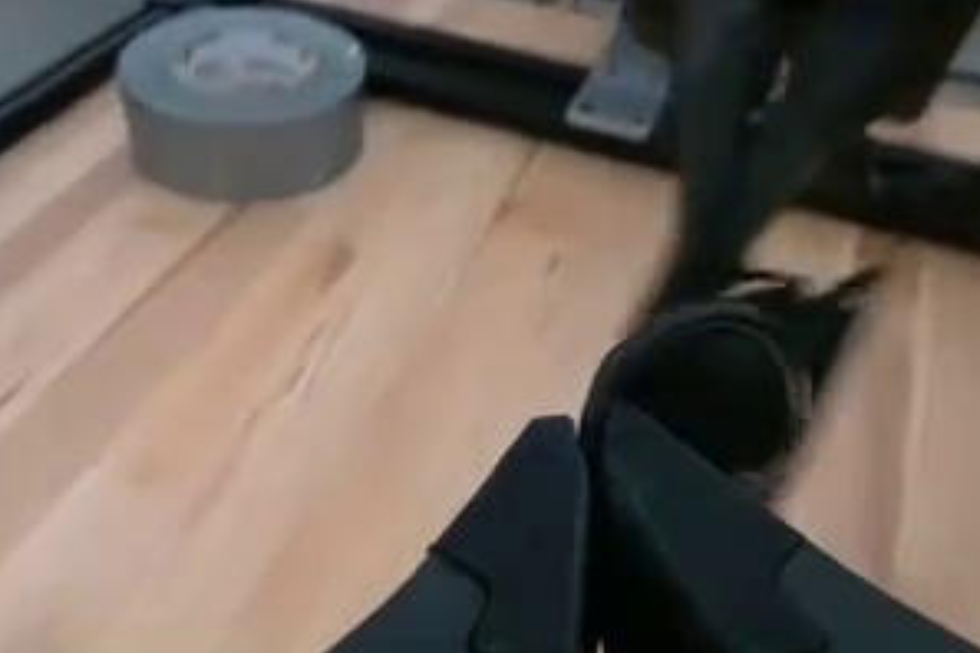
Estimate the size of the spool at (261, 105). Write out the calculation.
True size ≈ 12.3 cm
Endpoints: (123, 105), (358, 105)
Apparent size = 358 − 123 = 235 px
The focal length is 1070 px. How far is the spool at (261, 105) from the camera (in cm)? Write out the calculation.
Distance from the camera = focal length × true size ÷ apparent size = 1070 × 12.3 ÷ 235 = 56.0 cm
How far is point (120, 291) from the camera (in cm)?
50.7
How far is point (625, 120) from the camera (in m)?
0.630
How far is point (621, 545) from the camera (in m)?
0.083
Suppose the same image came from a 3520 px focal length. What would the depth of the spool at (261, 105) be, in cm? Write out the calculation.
Distance from the camera = focal length × true size ÷ apparent size = 3520 × 12.3 ÷ 235 = 184.2 cm
